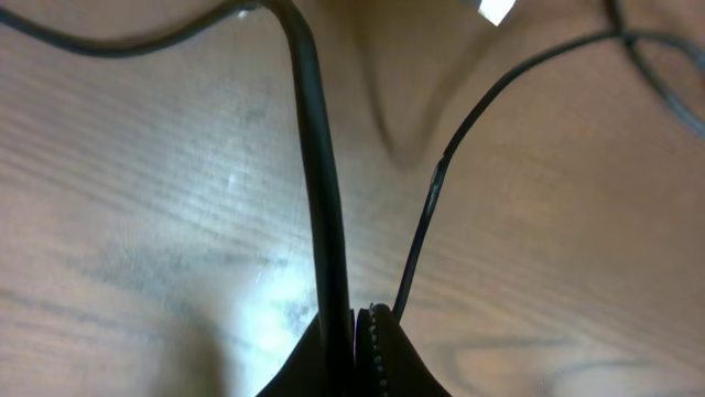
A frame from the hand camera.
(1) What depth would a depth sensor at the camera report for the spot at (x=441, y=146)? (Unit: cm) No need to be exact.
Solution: 20 centimetres
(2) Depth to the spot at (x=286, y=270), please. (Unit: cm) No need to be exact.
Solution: 21 centimetres
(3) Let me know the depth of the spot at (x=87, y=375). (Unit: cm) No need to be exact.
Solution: 22 centimetres
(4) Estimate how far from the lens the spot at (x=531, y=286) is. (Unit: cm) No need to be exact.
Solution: 24 centimetres
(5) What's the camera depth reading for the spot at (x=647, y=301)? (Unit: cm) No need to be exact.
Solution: 26 centimetres
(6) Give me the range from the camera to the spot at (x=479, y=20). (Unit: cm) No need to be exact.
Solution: 18 centimetres
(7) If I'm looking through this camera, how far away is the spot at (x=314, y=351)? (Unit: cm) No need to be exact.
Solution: 7 centimetres
